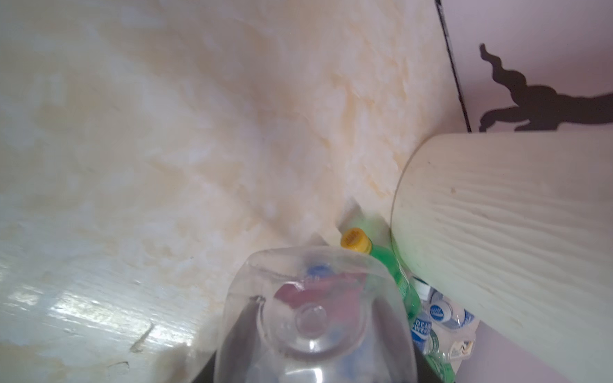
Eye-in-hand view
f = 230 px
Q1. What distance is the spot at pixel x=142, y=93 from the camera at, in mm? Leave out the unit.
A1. 153

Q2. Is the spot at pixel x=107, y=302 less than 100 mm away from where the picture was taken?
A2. nope

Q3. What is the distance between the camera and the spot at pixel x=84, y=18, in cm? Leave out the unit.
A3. 13.1

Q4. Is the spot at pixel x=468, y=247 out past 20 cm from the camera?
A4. yep

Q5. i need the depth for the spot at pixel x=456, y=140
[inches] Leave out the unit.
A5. 11.9

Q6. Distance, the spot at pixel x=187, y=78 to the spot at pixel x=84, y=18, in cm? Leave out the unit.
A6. 5.4

